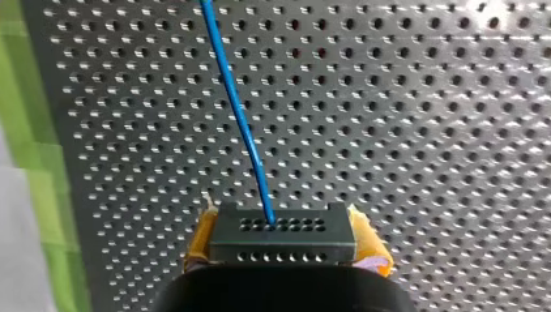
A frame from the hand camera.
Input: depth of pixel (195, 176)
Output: 350 millimeters.
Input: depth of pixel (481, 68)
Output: 291 millimeters.
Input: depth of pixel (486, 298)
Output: 362 millimeters.
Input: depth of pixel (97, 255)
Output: 396 millimeters.
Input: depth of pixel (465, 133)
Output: 309 millimeters.
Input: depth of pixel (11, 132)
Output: 354 millimeters.
